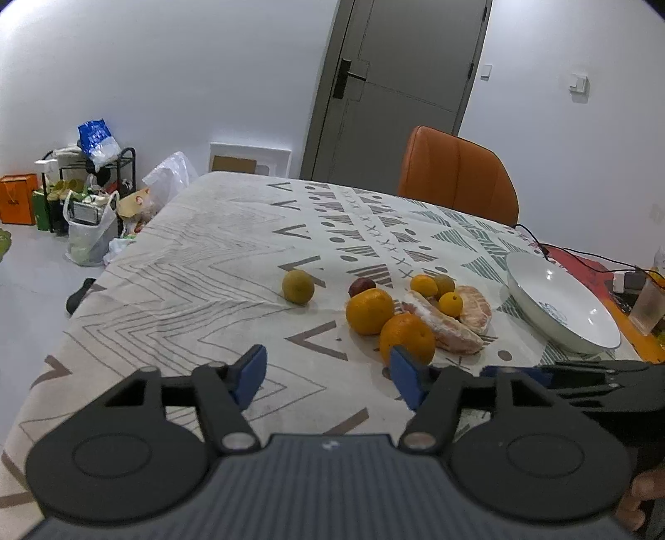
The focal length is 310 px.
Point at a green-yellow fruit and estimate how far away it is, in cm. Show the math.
Pixel: (296, 283)
Edge pixels: (298, 269), (298, 304)
Span in pixels = 304 - 269 = 35 px
Real span ≈ 2.8 cm
Depth = focal length × real span / span in pixels = 310 × 2.8 / 35 = 24.8 cm
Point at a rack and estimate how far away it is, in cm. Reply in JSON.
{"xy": [123, 160], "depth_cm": 135.9}
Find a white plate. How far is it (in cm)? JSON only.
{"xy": [552, 298], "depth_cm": 36.7}
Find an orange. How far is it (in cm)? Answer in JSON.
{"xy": [405, 330], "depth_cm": 20.3}
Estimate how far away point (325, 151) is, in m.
1.642
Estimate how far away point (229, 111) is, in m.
1.432
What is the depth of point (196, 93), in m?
1.336
